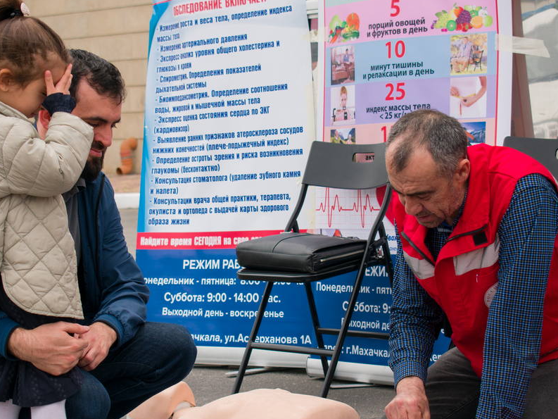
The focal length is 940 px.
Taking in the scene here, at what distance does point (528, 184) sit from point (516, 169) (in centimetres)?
7

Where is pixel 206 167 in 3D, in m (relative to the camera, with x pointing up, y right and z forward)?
(0.23, -0.40, 5.25)

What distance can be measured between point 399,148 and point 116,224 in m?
1.02

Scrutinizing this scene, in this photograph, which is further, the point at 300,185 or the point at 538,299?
the point at 300,185

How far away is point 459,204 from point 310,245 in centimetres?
132

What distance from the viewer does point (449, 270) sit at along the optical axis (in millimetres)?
3009

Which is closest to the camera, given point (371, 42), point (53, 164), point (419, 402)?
point (53, 164)

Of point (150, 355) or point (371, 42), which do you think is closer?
point (150, 355)

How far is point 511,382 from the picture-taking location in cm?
281

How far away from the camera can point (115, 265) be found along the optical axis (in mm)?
3125

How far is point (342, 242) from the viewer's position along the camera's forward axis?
14.0 feet

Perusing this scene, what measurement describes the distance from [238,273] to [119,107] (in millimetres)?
1412

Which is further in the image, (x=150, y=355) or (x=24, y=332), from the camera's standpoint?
(x=150, y=355)

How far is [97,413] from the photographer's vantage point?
2.78 meters

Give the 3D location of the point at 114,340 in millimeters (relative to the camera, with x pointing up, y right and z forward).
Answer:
(-399, -502, 2879)

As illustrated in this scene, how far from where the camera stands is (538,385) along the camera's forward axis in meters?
3.08

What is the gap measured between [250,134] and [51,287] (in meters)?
2.62

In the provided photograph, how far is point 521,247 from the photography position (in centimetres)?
284

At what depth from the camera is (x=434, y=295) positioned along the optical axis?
312cm

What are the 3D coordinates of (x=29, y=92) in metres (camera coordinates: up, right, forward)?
(0.32, -0.69, 2.64)

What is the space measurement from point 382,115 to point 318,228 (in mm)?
673

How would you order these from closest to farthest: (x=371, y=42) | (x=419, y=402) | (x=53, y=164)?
(x=53, y=164)
(x=419, y=402)
(x=371, y=42)

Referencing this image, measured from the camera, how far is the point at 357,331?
458cm
